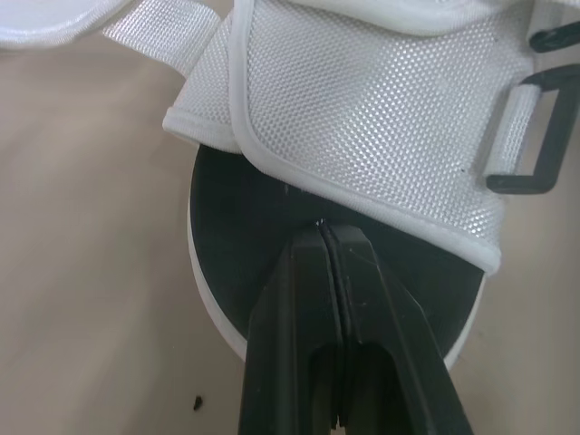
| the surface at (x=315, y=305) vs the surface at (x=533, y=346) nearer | surface at (x=315, y=305) |
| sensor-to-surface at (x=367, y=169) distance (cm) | 9.3 |
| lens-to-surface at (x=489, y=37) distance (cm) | 9.9 |
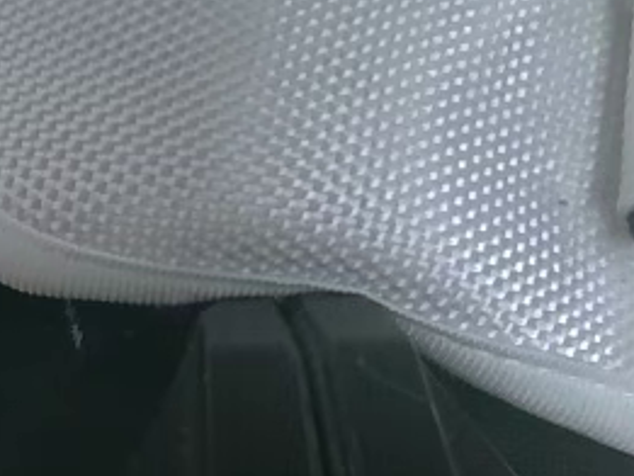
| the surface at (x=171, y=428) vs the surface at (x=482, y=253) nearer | surface at (x=171, y=428) |
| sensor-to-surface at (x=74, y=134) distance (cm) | 9.3 |
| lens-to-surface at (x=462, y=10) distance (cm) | 9.9 |
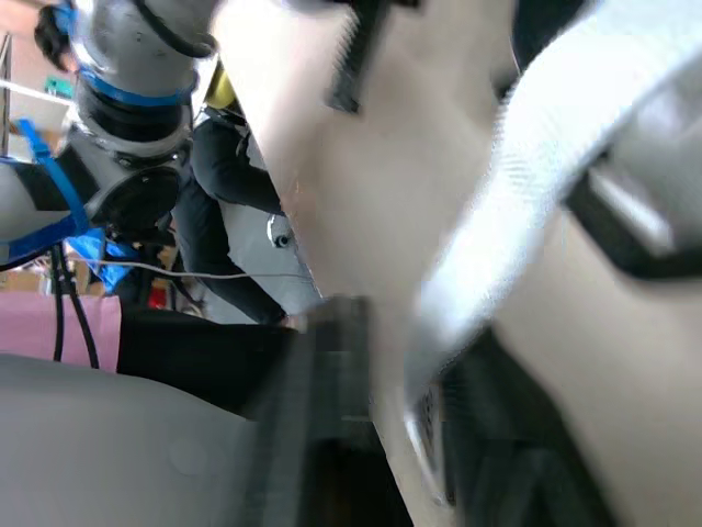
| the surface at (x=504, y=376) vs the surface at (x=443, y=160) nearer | surface at (x=504, y=376) |
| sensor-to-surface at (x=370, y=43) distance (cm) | 16.0 |
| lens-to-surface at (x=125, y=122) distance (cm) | 24.1 |
